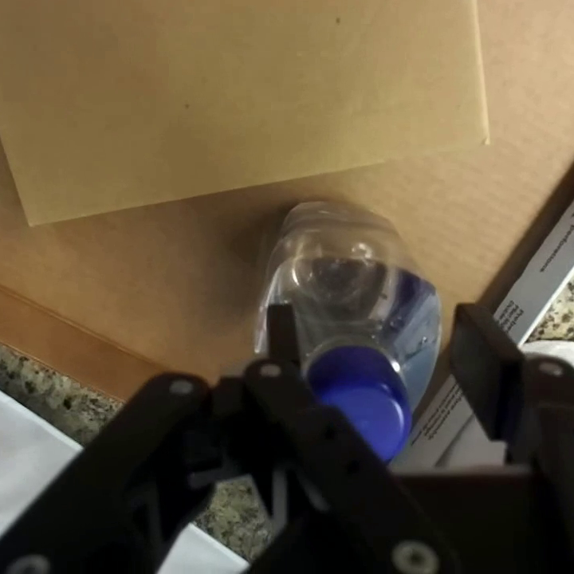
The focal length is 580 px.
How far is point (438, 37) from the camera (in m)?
0.23
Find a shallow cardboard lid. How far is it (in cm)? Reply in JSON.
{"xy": [141, 276], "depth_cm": 33.6}
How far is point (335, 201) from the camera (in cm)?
31.7
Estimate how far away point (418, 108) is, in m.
0.24
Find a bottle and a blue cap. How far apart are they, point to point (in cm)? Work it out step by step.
Bottle: at (347, 280), depth ≈ 19.8 cm
Blue cap: at (354, 379), depth ≈ 15.3 cm
Offset across the image ≈ 2.7 cm
Depth offset = 19.8 − 15.3 = 4.5 cm
Straight-line distance = √(offset across the image² + depth offset²) = √(2.7² + 4.5²) = 5.2 cm
